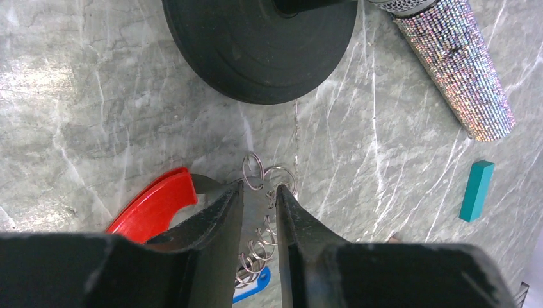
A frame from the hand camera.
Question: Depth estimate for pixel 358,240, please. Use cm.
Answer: Somewhere near 26.0 centimeters.

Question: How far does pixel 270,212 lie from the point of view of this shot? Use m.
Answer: Around 0.190 meters.

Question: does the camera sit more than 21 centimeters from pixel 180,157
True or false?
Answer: false

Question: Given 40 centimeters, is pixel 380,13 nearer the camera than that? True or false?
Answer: true

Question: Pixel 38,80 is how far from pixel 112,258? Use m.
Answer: Approximately 0.121 meters.

